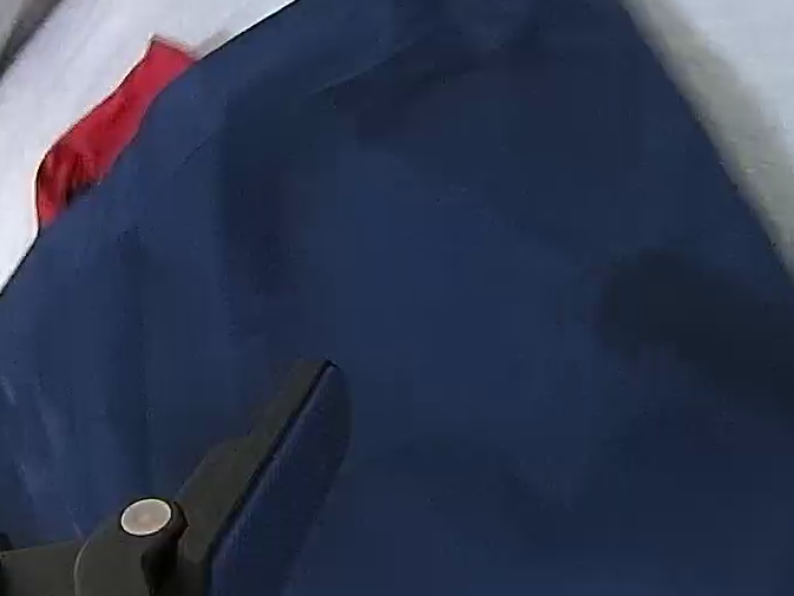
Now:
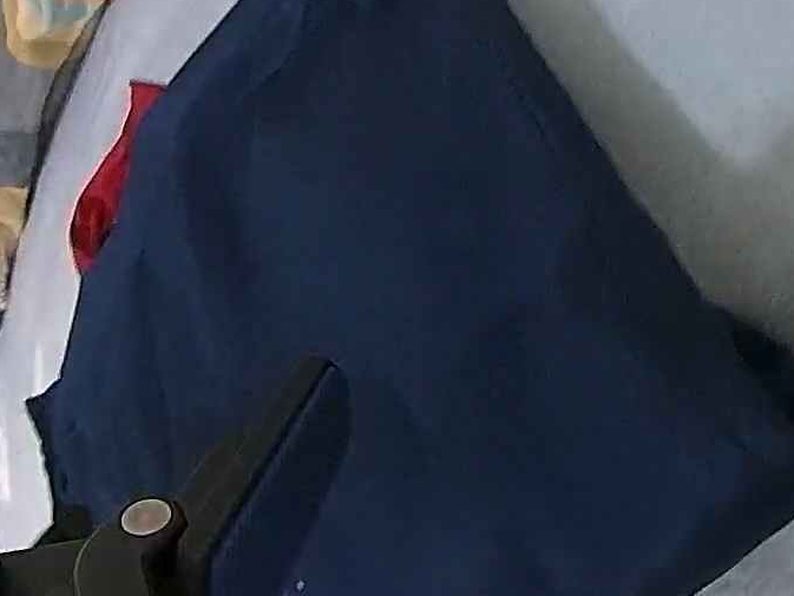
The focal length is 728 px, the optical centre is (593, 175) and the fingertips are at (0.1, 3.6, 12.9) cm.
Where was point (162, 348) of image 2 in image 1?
[149, 332]
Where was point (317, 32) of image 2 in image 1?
[414, 51]
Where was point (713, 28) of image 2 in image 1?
out of view
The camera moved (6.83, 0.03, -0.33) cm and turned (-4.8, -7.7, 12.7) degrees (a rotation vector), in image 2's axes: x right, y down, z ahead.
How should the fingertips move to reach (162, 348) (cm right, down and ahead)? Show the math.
Match in image 1: (149, 332)
Lens distortion: too large to triangulate
Depth: about 28.2 cm
Right of the camera: about -19.6 cm
Down from the camera: about 7.9 cm
Offset = (right, down, depth) - fingertips = (-19.6, 7.9, 28.2) - (0.1, 3.6, 12.9) = (-19.7, 4.3, 15.3) cm
Between the fingers? no
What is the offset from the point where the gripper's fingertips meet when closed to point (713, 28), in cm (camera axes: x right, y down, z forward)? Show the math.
Match in image 1: out of view, so can't triangulate
Depth: about 17.1 cm
Right of the camera = (x - centre x) * depth / focal length = (713 - 593) * 17.1 / 728 = 2.8 cm
Down from the camera = (y - centre y) * depth / focal length = (28 - 175) * 17.1 / 728 = -3.5 cm
Offset = (right, down, depth) - fingertips = (2.8, -3.5, 17.1) - (0.1, 3.6, 12.9) = (2.7, -7.1, 4.2) cm
Between the fingers? no
